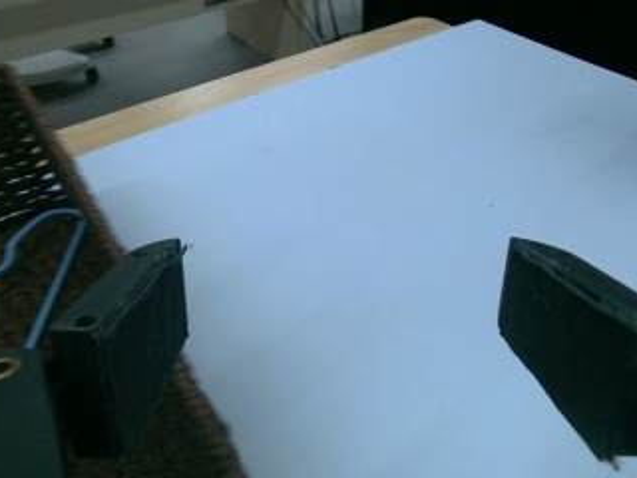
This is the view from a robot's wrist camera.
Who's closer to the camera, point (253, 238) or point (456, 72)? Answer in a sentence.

It's point (253, 238).

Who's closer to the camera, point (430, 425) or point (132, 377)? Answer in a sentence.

It's point (132, 377).

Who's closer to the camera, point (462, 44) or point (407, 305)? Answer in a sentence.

It's point (407, 305).

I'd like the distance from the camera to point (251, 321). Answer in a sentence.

That's 28.4 centimeters.

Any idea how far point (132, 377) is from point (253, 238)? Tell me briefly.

26.8 centimeters or so.

